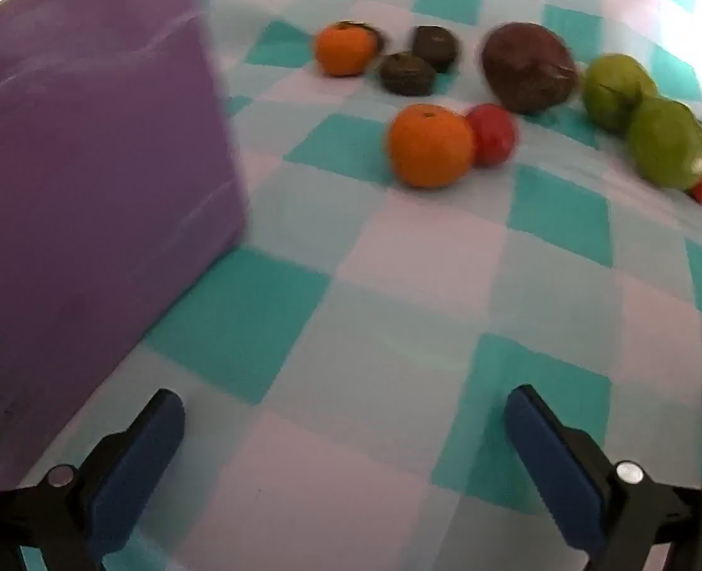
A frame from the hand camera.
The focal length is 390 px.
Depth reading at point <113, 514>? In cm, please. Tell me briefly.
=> The camera sees point <113, 514> at a depth of 6 cm.
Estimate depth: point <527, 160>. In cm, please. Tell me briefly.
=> Looking through the camera, point <527, 160> is about 19 cm away.
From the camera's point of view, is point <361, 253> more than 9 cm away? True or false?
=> true
